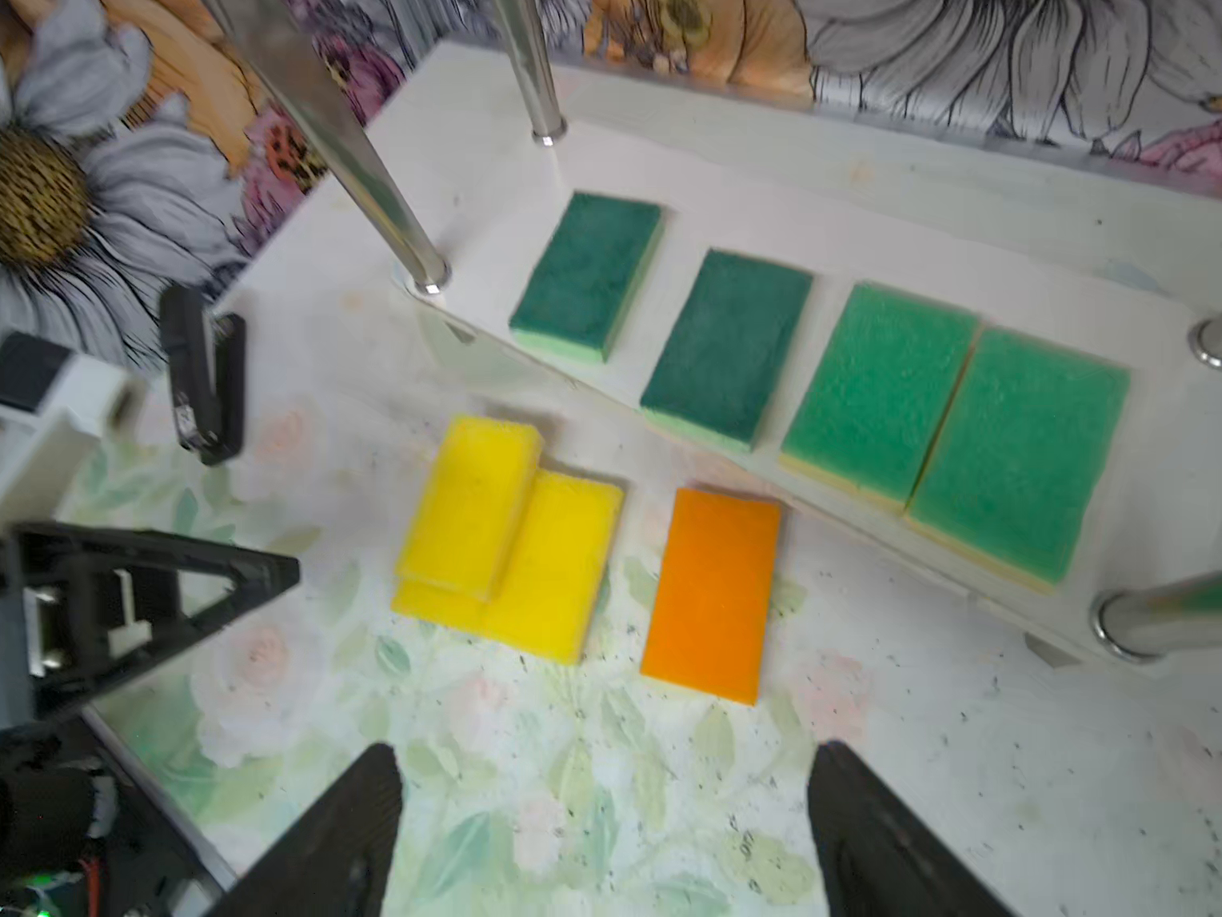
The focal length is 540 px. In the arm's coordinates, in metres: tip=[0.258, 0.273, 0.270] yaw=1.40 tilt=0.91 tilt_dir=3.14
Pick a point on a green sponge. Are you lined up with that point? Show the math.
Green sponge: at (1016, 465)
Going straight down, the gripper lands at: (690, 739)
Error right in the image ≈ 0.173 m
Error up in the image ≈ 0.114 m
Image right, in the arm's axes = (cos(yaw), sin(yaw)) = (cos(1.40), sin(1.40)) = (0.170, 0.985)
Image up, in the arm's axes = (-sin(yaw), cos(yaw)) = (-0.985, 0.170)
Move = error right * image right + error up * image up = 0.173 * (0.170, 0.985) + 0.114 * (-0.985, 0.170) = (-0.083, 0.190) m
Target = tip + move = (0.258, 0.273) + (-0.083, 0.190) = (0.175, 0.463) m
Length of the move = sqrt((-0.083)^2 + 0.190^2) = 0.207 m
Lined up (within 0.02 m)? 0.207 >= 0.02, so no
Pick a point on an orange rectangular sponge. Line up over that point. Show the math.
Orange rectangular sponge: at (723, 538)
Going straight down, the gripper lands at: (690, 739)
Error right in the image ≈ 0.031 m
Error up in the image ≈ 0.109 m
Image right, in the arm's axes = (cos(yaw), sin(yaw)) = (cos(1.40), sin(1.40)) = (0.170, 0.985)
Image up, in the arm's axes = (-sin(yaw), cos(yaw)) = (-0.985, 0.170)
Move = error right * image right + error up * image up = 0.031 * (0.170, 0.985) + 0.109 * (-0.985, 0.170) = (-0.102, 0.049) m
Target = tip + move = (0.258, 0.273) + (-0.102, 0.049) = (0.156, 0.322) m
Length of the move = sqrt((-0.102)^2 + 0.049^2) = 0.113 m
Lined up before moving (within 0.02 m)? 0.113 >= 0.02, so no
